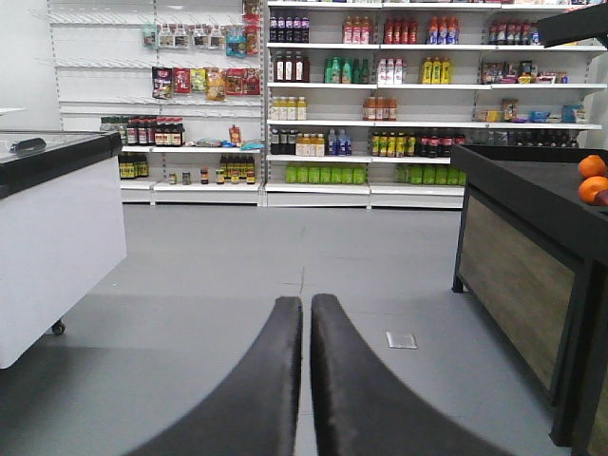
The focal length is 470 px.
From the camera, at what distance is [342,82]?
3831 millimetres

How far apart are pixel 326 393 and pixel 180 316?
2167 millimetres

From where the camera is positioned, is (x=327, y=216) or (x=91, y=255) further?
(x=327, y=216)

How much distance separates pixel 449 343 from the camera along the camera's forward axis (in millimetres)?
1944

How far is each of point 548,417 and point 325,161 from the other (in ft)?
9.178

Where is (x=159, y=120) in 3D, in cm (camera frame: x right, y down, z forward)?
(-121.0, -79.1, 404.5)

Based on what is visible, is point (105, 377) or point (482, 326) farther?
point (482, 326)

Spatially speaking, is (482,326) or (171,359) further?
(482,326)

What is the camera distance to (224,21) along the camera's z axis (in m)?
3.974

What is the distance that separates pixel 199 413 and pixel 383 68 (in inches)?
157.11

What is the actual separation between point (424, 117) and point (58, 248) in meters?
3.354

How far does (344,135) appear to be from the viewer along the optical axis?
3955 mm

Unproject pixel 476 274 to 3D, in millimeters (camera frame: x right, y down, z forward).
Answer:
(791, 278, 2123)

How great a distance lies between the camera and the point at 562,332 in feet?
4.555

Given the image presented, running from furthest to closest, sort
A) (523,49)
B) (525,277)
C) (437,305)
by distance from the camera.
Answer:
1. (523,49)
2. (437,305)
3. (525,277)

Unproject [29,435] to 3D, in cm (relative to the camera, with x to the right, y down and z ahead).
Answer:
(-80.7, 66.7, 141.5)

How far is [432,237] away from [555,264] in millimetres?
1829

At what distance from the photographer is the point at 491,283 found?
194.4 cm

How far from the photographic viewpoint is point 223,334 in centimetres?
198.2

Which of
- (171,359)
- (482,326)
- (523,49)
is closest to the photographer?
(171,359)

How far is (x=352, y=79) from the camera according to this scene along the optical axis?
3.887m

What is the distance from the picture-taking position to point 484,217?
6.622 feet

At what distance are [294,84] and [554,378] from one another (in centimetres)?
292.2
